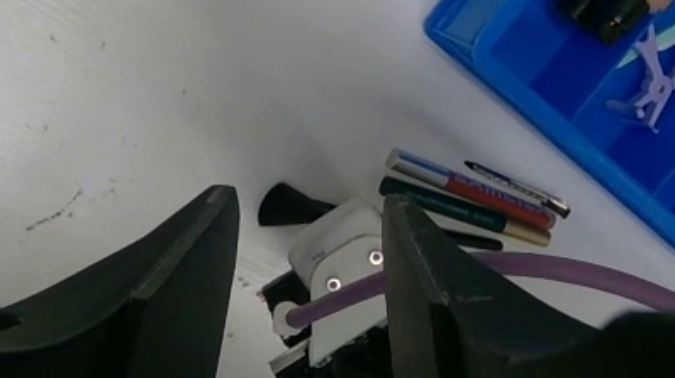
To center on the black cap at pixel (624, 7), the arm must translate right.
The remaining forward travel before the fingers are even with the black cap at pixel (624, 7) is 0.20 m.
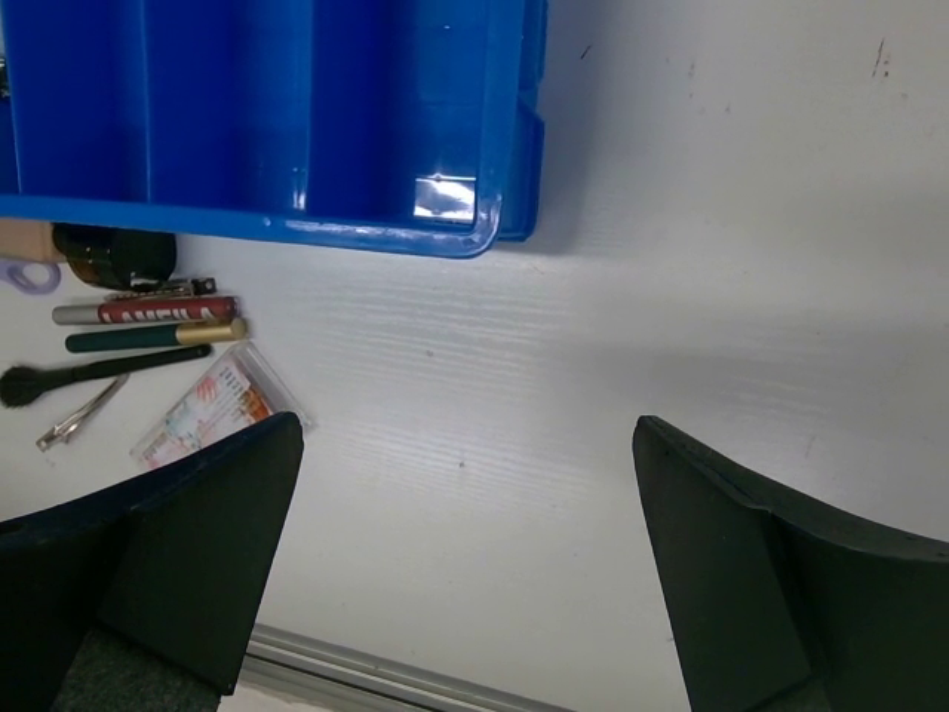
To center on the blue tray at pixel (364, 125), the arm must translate left.
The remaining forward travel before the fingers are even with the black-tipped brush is 0.15 m.
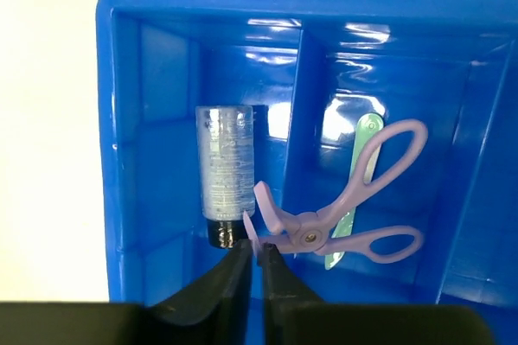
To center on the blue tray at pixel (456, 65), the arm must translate right.
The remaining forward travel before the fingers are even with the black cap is 0.05 m.
